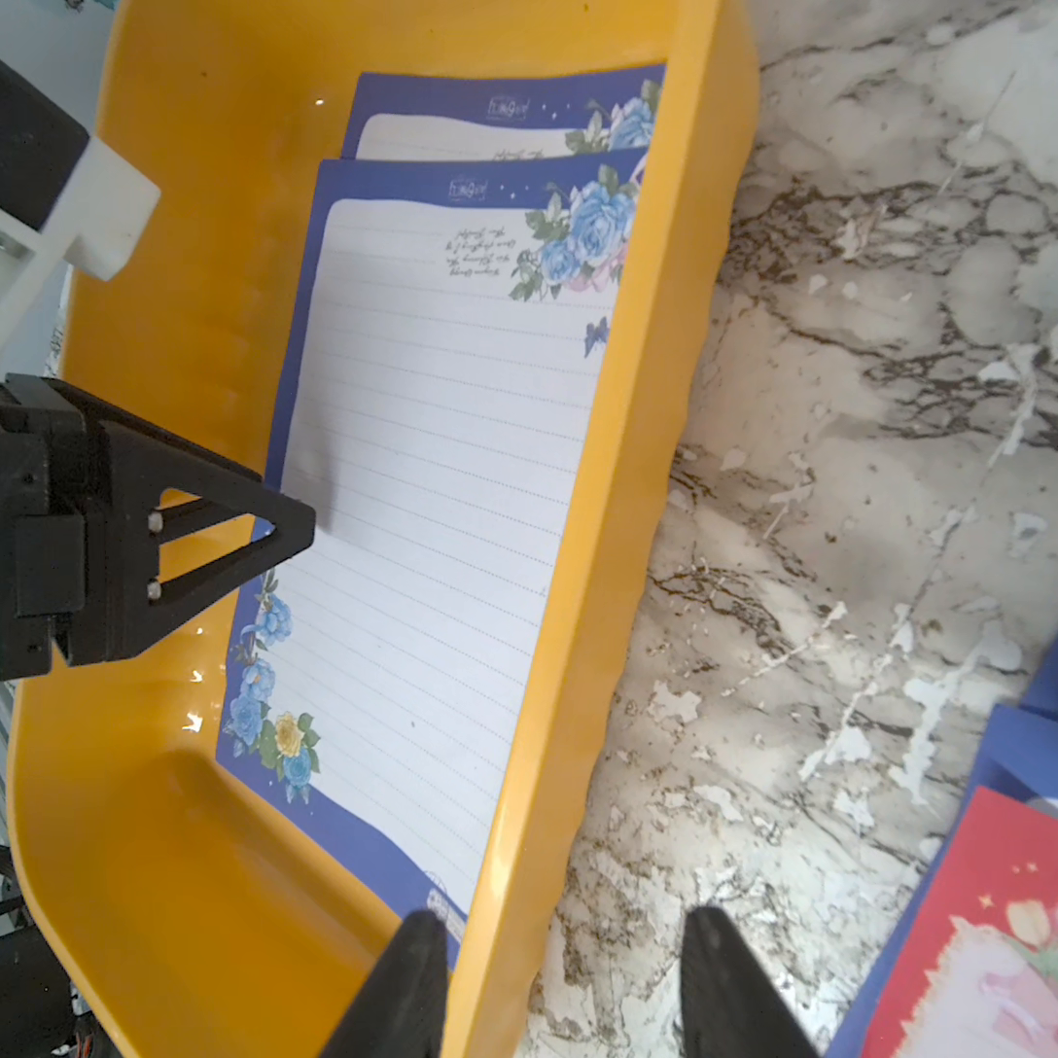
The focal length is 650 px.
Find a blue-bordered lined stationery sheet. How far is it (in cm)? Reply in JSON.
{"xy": [466, 261], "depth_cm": 22.8}
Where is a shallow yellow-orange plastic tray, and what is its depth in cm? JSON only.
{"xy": [220, 937], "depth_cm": 25.5}
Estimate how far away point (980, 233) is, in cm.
15.5
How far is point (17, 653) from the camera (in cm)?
17.0
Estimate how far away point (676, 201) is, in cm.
12.5
